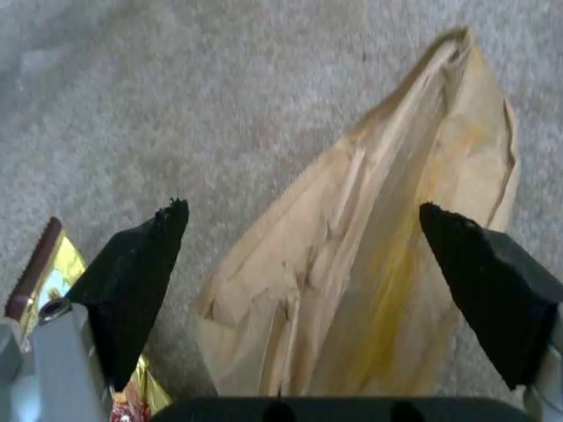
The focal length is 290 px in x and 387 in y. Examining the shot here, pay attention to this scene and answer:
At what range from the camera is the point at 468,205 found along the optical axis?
0.510 ft

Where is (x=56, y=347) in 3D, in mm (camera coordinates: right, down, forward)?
(-49, 22, 62)

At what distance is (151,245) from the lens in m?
0.093

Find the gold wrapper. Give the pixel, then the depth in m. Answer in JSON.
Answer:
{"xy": [50, 275], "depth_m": 0.147}

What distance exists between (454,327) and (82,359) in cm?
15.1

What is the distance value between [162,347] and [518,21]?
0.285 metres

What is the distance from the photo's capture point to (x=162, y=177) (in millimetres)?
198

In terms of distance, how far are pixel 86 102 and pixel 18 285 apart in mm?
130

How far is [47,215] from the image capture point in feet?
0.657

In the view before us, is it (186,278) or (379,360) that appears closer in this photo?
(379,360)

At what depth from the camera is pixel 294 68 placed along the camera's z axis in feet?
0.712

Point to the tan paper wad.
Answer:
[375,246]

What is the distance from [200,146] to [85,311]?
14.5 centimetres

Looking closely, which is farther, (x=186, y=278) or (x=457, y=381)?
(x=186, y=278)

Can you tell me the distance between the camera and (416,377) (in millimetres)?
137

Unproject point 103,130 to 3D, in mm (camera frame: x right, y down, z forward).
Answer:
(-139, -48, 222)

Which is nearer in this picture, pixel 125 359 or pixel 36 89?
pixel 125 359

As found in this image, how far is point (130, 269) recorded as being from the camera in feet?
0.262

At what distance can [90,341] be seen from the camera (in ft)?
0.219
